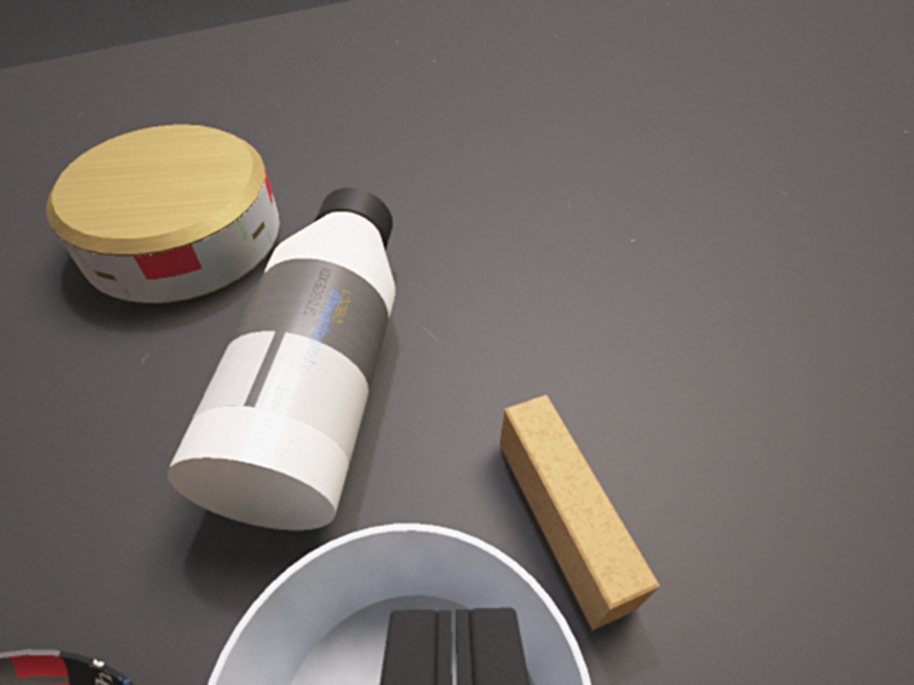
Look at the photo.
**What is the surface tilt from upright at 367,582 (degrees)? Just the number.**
3

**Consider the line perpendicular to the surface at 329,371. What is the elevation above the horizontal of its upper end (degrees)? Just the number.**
48

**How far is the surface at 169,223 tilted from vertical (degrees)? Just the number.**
90

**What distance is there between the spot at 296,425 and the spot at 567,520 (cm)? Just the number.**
7.8

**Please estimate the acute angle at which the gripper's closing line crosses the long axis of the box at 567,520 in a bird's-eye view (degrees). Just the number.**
69

